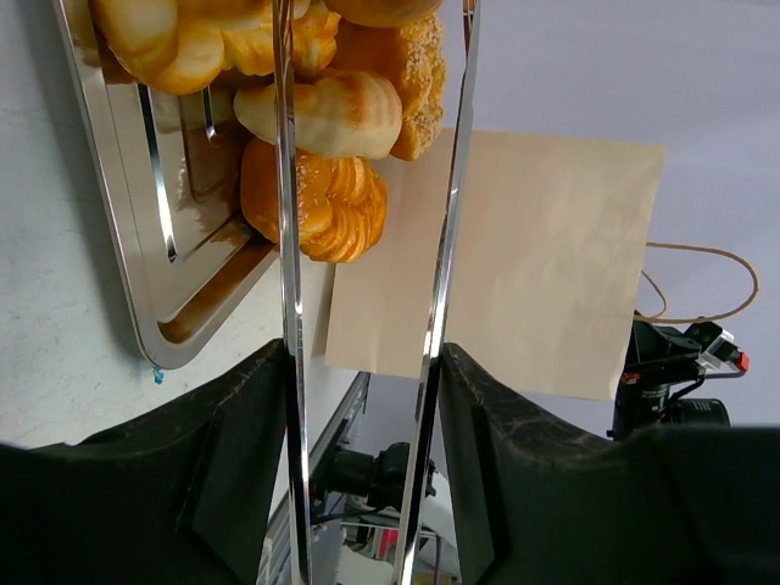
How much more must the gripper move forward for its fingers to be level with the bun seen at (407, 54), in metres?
0.260 m.
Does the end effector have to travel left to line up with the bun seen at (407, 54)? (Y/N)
N
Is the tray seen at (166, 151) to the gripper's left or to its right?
Pretty sure it's left.
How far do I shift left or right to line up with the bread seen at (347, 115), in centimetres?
Estimate: 1.2 cm to the left.
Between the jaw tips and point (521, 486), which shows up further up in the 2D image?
The jaw tips are further up in the 2D image.
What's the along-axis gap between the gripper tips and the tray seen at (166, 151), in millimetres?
The tray seen at (166, 151): 92 mm.
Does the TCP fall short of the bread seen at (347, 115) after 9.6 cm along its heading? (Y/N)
Y
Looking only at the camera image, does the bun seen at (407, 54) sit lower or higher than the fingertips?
The bun seen at (407, 54) is higher in the camera image.
